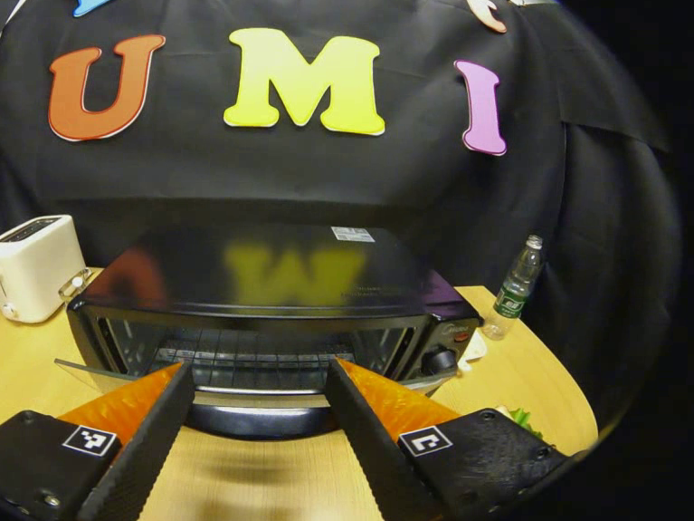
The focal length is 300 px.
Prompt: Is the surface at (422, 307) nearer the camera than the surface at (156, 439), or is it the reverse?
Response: the surface at (156, 439)

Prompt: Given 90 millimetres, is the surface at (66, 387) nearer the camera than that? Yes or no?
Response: no

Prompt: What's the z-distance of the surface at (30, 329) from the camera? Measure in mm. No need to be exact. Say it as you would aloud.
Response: two hundred twenty millimetres

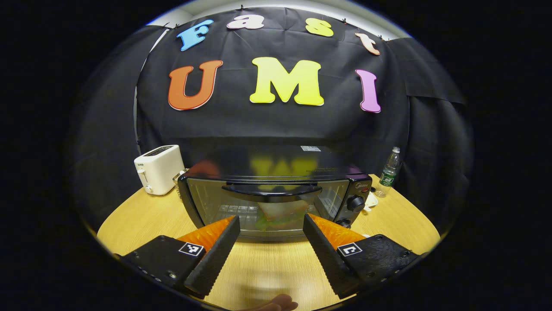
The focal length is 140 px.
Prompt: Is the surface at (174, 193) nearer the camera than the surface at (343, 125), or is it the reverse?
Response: the surface at (174, 193)

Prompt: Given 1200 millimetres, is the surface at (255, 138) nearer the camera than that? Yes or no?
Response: yes

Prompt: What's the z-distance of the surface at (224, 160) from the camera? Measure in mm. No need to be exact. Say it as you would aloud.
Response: two hundred forty-two millimetres

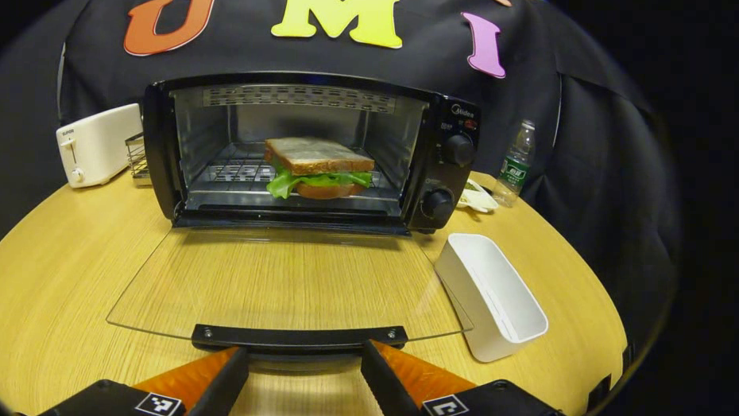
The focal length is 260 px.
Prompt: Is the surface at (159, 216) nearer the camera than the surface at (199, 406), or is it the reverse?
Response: the surface at (199, 406)

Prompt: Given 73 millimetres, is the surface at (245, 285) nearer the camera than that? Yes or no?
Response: no

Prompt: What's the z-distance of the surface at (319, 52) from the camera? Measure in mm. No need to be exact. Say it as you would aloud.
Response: four hundred seventy-two millimetres

